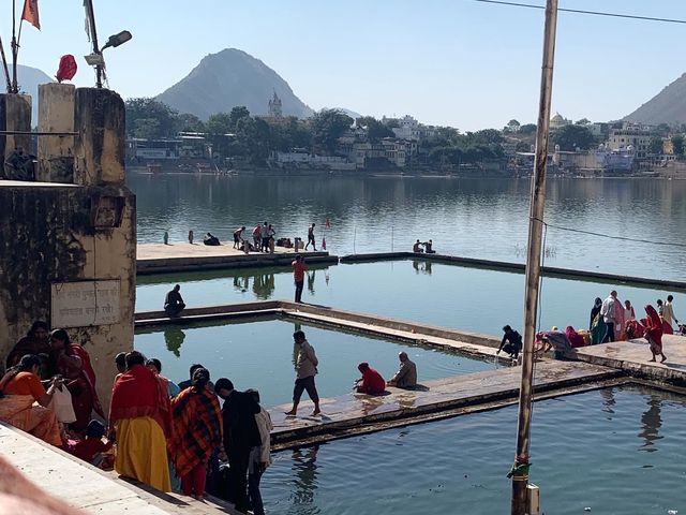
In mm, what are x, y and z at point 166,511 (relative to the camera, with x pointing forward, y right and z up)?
(6059, -1145, -1646)

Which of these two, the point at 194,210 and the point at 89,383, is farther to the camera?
the point at 194,210

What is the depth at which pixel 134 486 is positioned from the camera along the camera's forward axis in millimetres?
6613

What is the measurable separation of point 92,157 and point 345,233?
4586cm

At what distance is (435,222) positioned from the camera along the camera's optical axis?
69.2m

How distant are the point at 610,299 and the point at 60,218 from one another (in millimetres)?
11981

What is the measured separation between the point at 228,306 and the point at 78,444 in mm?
15281

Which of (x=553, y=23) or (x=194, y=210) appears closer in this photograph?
(x=553, y=23)

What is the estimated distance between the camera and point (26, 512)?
0.91 m

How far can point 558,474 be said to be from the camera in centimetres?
1127

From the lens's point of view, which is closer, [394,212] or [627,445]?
[627,445]

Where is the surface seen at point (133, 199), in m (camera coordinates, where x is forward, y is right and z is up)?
(10.96, -2.46, 0.69)

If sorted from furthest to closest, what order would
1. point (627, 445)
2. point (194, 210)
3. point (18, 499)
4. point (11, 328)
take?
point (194, 210)
point (627, 445)
point (11, 328)
point (18, 499)

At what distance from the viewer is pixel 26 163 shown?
12.7 metres

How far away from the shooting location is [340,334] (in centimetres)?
2183

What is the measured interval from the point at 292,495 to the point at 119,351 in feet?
8.67

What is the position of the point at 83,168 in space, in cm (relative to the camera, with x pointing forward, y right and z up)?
(1077, -300, 102)

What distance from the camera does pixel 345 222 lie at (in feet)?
214

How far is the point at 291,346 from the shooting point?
65.9 feet

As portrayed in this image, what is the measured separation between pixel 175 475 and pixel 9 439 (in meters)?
1.67

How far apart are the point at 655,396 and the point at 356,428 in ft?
18.9

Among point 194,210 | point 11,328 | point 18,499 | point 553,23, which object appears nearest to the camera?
point 18,499

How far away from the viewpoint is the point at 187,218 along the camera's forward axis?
6644cm
